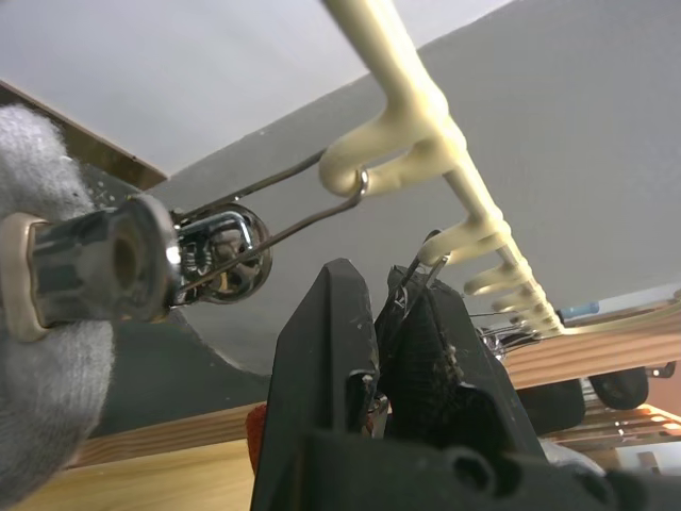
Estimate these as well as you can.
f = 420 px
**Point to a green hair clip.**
green hair clip not found

